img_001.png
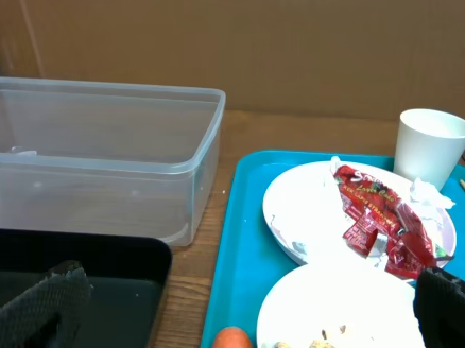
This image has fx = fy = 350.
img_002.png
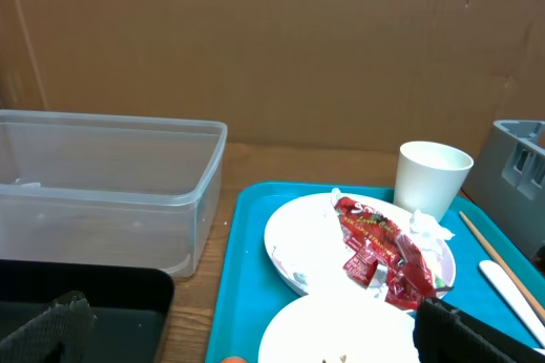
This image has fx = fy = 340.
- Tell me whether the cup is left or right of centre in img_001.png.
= right
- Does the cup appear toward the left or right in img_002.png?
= right
